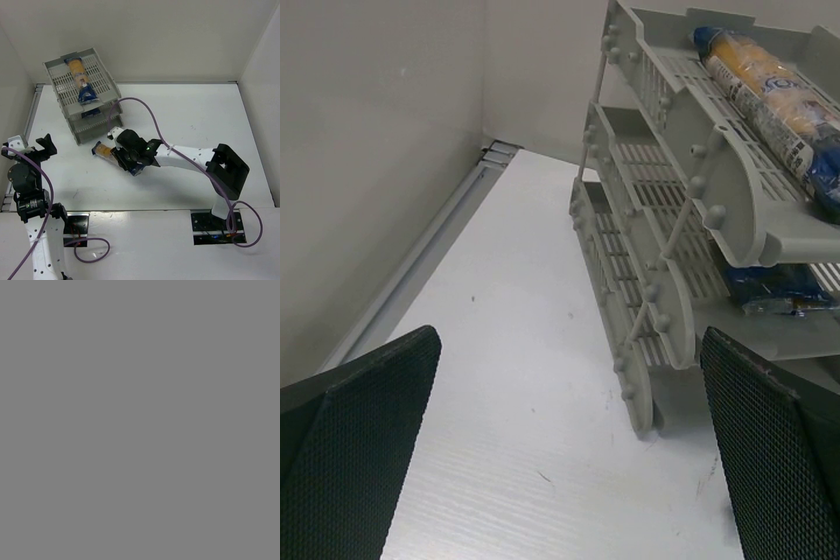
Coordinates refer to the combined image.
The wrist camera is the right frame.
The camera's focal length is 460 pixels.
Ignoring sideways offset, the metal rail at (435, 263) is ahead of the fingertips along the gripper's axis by 25.5 centimeters.
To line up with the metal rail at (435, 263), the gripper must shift left.
